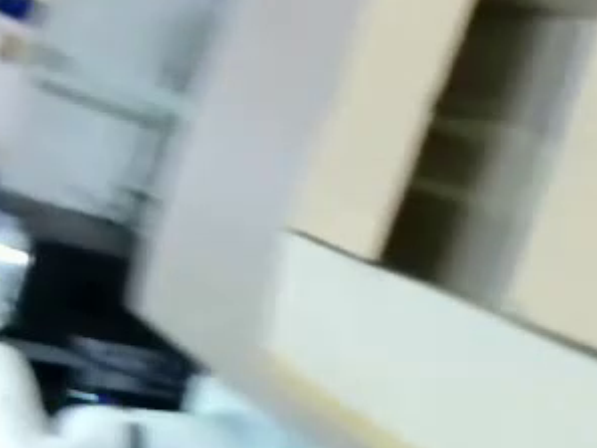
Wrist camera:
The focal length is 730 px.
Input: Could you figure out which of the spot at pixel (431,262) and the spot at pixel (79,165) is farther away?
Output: the spot at pixel (79,165)
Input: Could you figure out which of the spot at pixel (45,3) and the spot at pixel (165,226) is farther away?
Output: the spot at pixel (45,3)
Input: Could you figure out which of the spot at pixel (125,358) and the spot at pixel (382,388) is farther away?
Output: the spot at pixel (125,358)
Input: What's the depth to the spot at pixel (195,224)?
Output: 90 cm
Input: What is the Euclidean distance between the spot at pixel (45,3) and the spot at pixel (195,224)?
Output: 111 cm
